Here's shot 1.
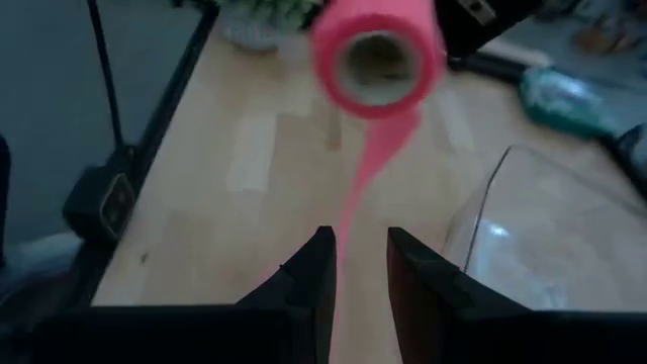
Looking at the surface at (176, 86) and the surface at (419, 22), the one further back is the surface at (176, 86).
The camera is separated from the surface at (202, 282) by 276 millimeters.
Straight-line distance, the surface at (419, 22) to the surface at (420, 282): 76 millimeters.
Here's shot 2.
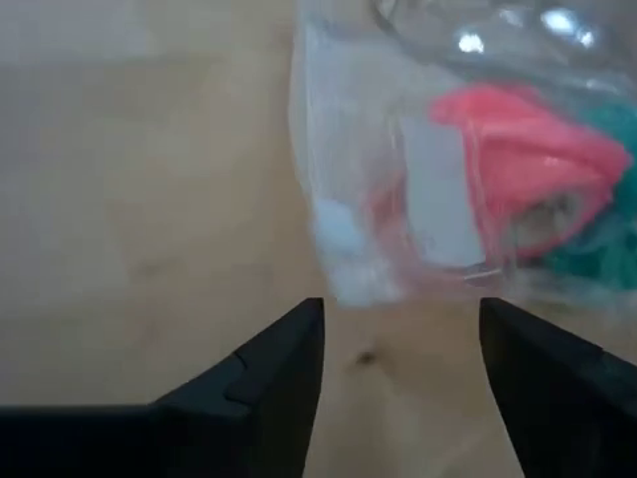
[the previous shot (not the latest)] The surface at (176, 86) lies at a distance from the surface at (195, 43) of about 101 millimeters.
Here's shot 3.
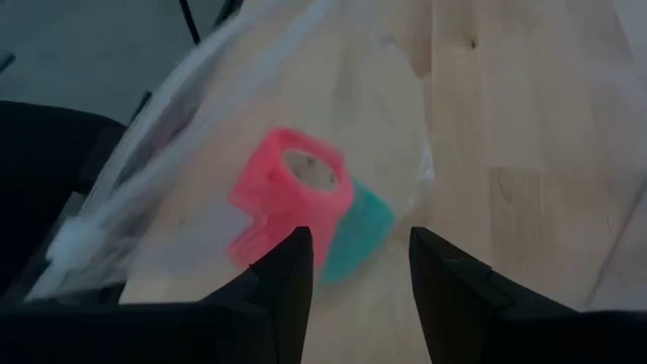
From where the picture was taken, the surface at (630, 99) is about 270 millimeters away.
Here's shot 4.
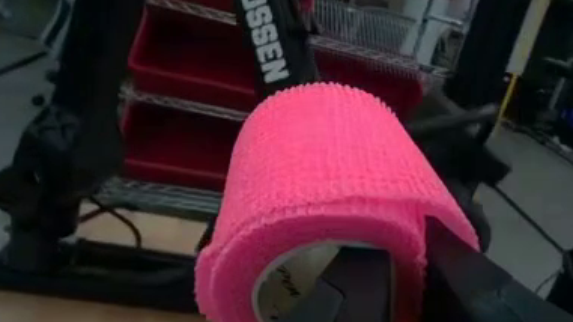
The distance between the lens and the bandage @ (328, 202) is 84 millimeters.
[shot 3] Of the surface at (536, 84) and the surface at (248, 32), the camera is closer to the surface at (536, 84).
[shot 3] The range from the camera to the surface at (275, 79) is 308 millimeters.
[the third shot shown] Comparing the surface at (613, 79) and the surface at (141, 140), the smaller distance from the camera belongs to the surface at (141, 140).
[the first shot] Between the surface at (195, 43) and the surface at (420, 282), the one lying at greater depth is the surface at (195, 43).
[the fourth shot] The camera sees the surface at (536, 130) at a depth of 4862 millimeters.
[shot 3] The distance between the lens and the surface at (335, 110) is 282 millimeters.
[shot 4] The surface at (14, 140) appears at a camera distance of 2562 millimeters.
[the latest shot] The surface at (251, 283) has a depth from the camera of 92 millimeters.
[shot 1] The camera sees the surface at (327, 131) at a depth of 429 millimeters.
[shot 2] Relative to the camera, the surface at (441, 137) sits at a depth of 150 millimeters.
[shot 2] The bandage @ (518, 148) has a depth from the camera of 140 millimeters.
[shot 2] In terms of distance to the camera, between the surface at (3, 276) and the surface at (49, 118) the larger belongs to the surface at (49, 118).
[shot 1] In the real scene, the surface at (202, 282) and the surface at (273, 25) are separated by 348 millimeters, point to point.
